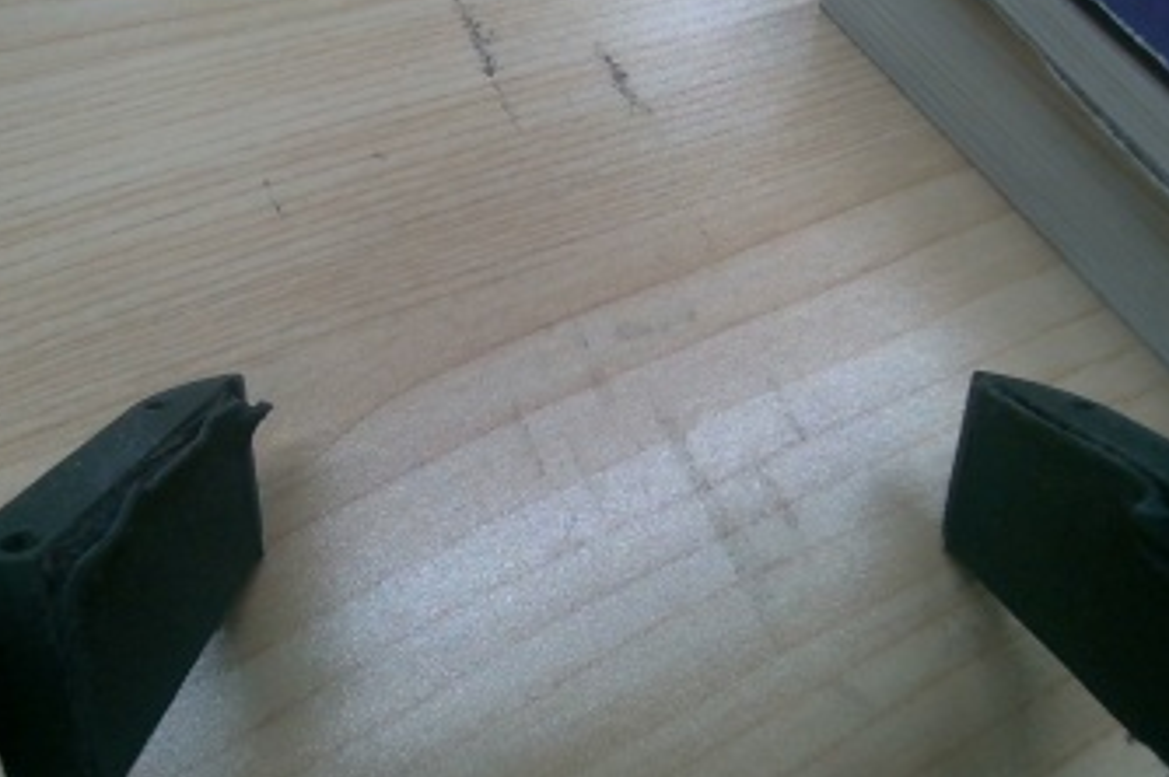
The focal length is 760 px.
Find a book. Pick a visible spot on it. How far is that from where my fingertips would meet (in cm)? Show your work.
Where the fingertips would meet: pixel (583, 414), depth ≈ 11.4 cm
Book: pixel (1132, 183), depth ≈ 10.2 cm
Ahead = object depth - fingertip depth = 10.2 - 11.4 = -1.2 cm
Right of the fingertips ≈ 7.4 cm
Down from the fingertips ≈ -3.2 cm
Straight-line distance = sqrt(ahead^2 + right^2 + down^2) = sqrt((-1.2)^2 + 7.4^2 + (-3.2)^2) = 8.2 cm
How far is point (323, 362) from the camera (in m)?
0.11
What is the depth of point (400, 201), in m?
0.12
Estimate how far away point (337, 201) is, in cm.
12.5
